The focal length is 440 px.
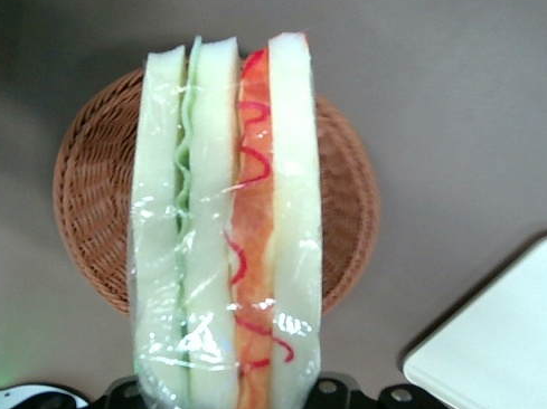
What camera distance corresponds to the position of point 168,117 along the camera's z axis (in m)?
0.117

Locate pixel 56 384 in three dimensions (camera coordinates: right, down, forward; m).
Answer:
(-0.280, 0.234, 0.568)

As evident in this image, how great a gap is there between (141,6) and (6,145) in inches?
7.57

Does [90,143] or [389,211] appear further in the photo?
[389,211]

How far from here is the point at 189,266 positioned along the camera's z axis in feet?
0.351

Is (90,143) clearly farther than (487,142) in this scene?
No

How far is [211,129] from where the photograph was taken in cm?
11.4

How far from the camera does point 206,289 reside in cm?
10.5

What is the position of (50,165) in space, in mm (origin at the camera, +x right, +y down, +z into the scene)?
(-220, -38, 439)

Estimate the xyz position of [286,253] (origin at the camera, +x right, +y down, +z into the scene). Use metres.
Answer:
(0.003, 0.012, 0.105)

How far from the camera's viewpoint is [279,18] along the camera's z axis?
0.377 m

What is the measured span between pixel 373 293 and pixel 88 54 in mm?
382

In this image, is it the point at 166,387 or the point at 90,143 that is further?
the point at 90,143

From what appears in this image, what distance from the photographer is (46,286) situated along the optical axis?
50.2 centimetres

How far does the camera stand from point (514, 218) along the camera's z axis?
17.92 inches

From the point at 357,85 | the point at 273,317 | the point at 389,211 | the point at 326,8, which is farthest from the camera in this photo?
the point at 389,211

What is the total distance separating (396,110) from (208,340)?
35.4 cm

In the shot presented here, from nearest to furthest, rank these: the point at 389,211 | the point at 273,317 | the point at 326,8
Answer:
the point at 273,317, the point at 326,8, the point at 389,211

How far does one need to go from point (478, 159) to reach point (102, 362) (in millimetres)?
503

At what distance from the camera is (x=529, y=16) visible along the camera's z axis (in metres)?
0.371

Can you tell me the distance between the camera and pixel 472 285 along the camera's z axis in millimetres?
494

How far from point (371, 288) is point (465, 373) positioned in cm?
19.2

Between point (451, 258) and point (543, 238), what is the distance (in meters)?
0.101
